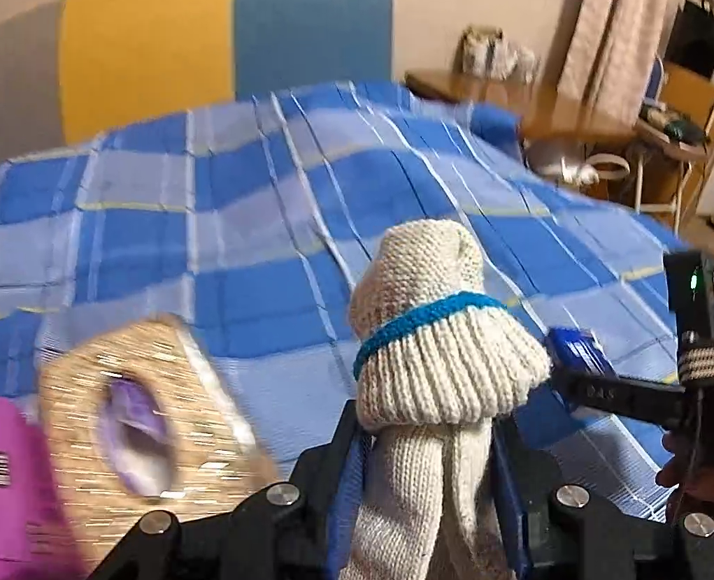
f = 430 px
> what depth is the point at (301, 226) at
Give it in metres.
The point at (301, 226) sits about 0.545 metres away.
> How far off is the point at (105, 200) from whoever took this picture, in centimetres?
52.5 centimetres from the camera.
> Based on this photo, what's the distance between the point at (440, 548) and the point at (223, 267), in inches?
approx 17.4 inches
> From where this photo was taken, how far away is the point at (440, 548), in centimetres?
Looks like 9.4 centimetres.
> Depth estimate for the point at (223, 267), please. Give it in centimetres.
Roughly 48.9 centimetres.
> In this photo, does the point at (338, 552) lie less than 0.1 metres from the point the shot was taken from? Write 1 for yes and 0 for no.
1
